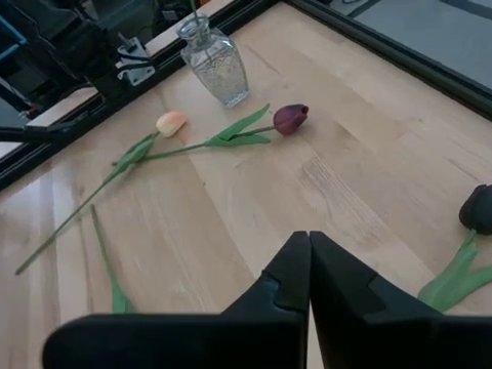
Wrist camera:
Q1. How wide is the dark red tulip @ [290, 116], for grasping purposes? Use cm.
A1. 3.9 cm

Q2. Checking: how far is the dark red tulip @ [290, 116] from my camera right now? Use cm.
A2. 41.6 cm

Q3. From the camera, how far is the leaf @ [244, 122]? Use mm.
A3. 444 mm

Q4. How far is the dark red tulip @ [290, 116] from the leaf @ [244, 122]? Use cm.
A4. 6.7 cm

